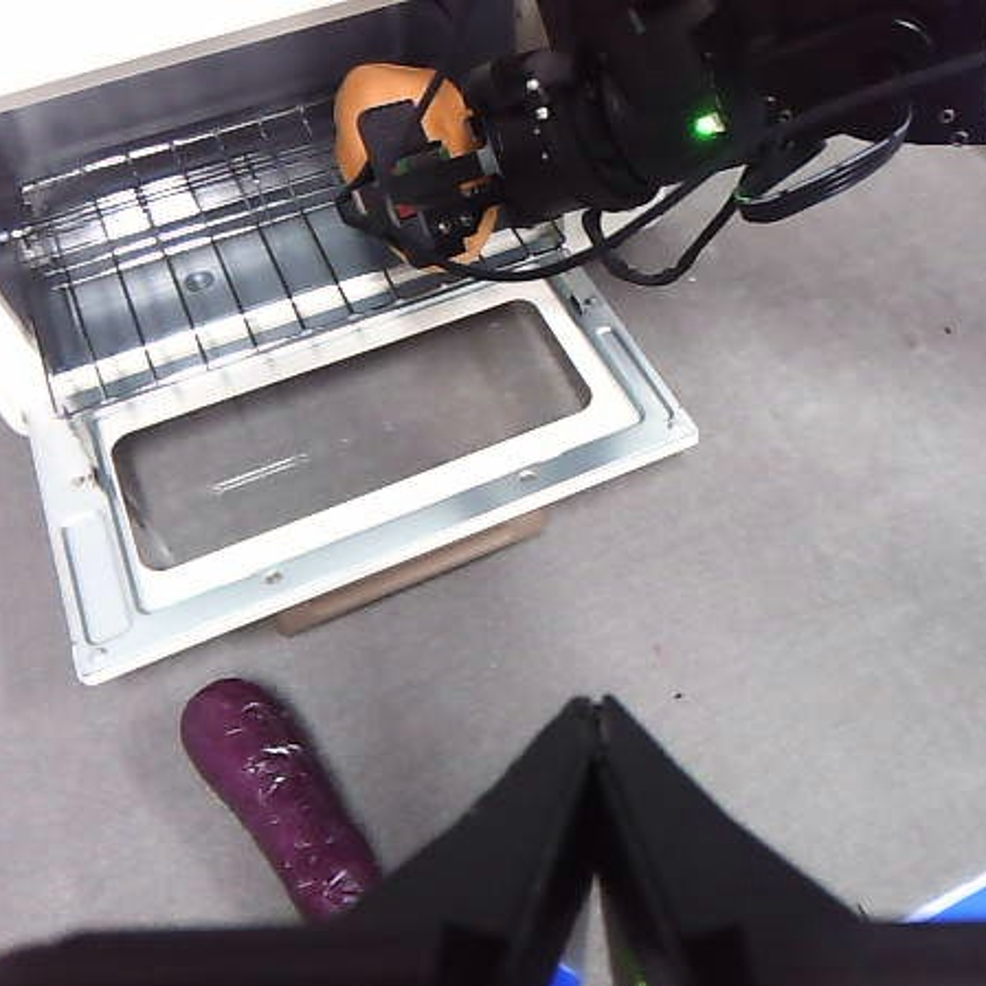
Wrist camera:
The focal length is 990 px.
- In this photo, is the gripper on the right or the left side of the purple eggplant?
= right
- right or left: gripper position relative to the potato in the photo?
= right
- Judging by the image, which way, down or up, should the purple eggplant go to reach the potato?
= up
